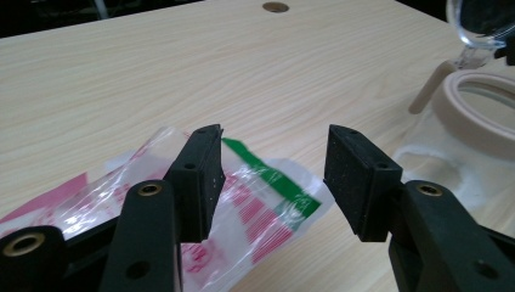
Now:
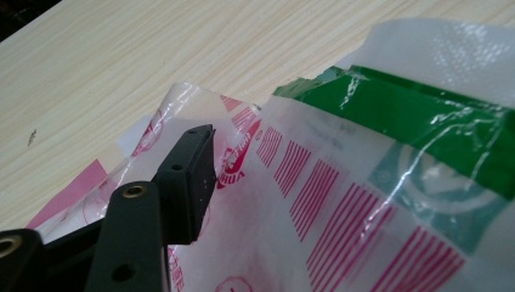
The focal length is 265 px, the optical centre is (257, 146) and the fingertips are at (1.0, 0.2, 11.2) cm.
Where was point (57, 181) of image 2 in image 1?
[11, 191]
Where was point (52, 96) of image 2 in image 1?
[8, 118]
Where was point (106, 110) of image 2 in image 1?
[71, 140]
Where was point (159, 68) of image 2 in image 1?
[124, 118]
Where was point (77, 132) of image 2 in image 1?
[38, 152]
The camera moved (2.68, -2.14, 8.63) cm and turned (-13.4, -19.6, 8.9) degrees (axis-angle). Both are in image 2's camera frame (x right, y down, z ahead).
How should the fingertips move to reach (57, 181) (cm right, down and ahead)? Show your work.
Match in image 1: (11, 191)
Lens distortion: small
With the camera's turn undone = (11, 191) rotated by (13.4, 19.6, -8.9) degrees = (149, 149)
Disparity in x = 149 − 57 = 92 px
Pixels from centre = 149 − 257 = -108 px
Depth = (focal length × move right − pixels from centre × move ahead) / disparity = (265 × 2.68 − (-108) × 8.63) / 92 = (710.2 − (-932.04)) / 92 = 1642.24 / 92 = 17.9 cm
Right of the camera ≈ -13.7 cm
Down from the camera ≈ 2.4 cm
From the fingertips = (right, down, depth) − fingertips = (-13.7, 2.4, 17.9) − (1.0, 0.2, 11.2) = (-14.7, 2.2, 6.7) cm
Between the fingers? no
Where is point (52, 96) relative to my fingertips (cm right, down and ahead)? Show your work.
Match in image 1: (8, 118)
Lens distortion: small
With the camera's turn undone = (8, 118) rotated by (13.4, 19.6, -8.9) degrees = (131, 92)
Disparity in x = 131 − 52 = 79 px
Pixels from centre = 131 − 257 = -126 px
Depth = (focal length × move right − pixels from centre × move ahead) / disparity = (265 × 2.68 − (-126) × 8.63) / 79 = (710.2 − (-1087.38)) / 79 = 1797.58 / 79 = 22.8 cm
Right of the camera ≈ -17.9 cm
Down from the camera ≈ -4.3 cm
From the fingertips = (right, down, depth) − fingertips = (-17.9, -4.3, 22.8) − (1.0, 0.2, 11.2) = (-18.9, -4.5, 11.6) cm
Between the fingers? no
